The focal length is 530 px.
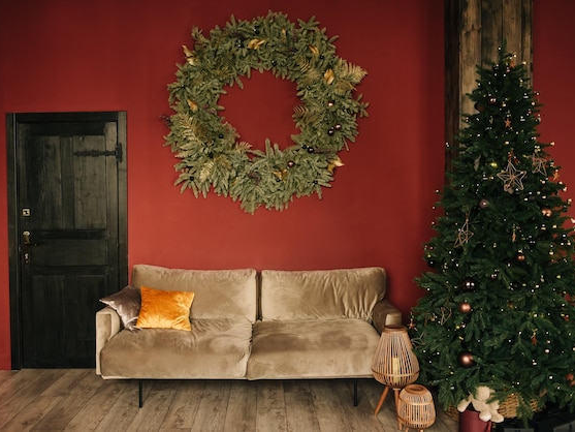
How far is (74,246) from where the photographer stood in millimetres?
4413

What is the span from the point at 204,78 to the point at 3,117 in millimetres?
1719

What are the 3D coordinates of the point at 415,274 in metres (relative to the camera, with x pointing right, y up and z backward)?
(1.07, -0.49, -4.45)

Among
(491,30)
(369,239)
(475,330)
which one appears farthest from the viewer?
(369,239)

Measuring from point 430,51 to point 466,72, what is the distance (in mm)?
678

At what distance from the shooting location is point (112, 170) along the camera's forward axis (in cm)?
442

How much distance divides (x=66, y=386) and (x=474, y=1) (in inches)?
162

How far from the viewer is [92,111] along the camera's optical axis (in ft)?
14.5

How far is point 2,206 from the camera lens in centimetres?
443

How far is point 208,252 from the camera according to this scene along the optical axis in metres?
4.47

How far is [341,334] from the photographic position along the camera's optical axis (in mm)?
3691

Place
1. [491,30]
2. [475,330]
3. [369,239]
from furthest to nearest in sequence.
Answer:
[369,239] → [491,30] → [475,330]

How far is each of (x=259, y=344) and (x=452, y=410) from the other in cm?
131

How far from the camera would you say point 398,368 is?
10.5 ft

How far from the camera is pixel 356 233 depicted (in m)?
4.45

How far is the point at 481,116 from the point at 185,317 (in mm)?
2458

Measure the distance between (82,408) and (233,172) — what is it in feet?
6.72

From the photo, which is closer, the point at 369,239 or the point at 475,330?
the point at 475,330

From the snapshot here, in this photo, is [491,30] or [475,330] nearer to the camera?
[475,330]

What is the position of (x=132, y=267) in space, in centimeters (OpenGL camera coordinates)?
(-130, -43, -445)

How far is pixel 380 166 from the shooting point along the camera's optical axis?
443cm

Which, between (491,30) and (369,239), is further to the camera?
(369,239)

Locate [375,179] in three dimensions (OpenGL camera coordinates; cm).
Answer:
(73, 31, -443)
